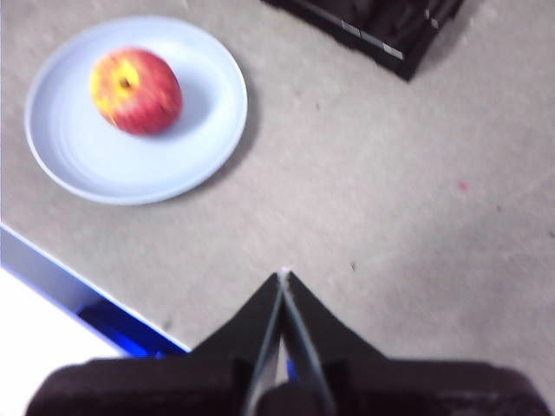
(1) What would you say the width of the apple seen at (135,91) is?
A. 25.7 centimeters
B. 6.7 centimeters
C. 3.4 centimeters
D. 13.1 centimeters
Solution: B
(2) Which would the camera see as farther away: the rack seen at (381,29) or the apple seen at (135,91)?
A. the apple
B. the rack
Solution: B
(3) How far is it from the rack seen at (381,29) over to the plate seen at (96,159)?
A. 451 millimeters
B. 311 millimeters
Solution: B
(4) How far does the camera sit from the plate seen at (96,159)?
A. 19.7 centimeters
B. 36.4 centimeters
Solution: B
